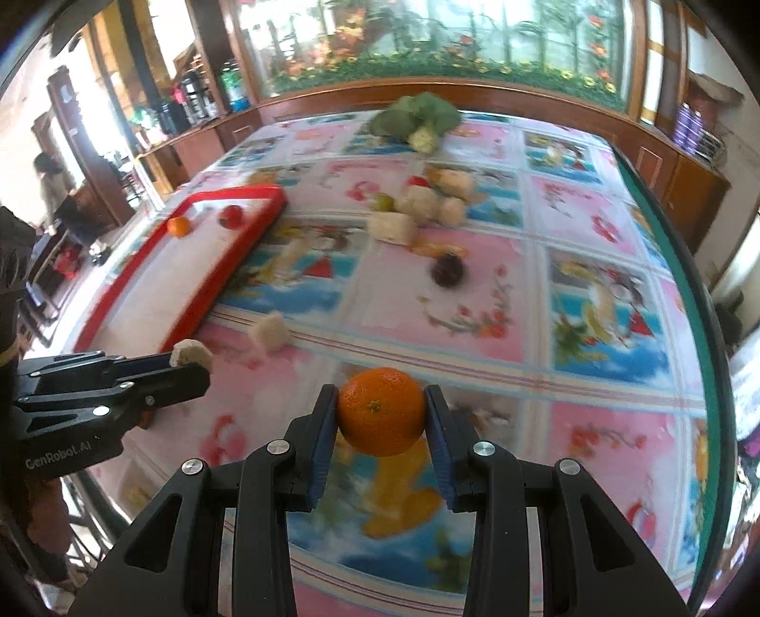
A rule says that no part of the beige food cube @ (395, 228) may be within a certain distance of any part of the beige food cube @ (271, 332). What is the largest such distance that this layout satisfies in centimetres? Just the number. 10.4
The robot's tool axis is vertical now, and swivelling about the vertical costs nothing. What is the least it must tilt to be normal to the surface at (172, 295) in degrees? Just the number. 1
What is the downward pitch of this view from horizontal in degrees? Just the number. 53
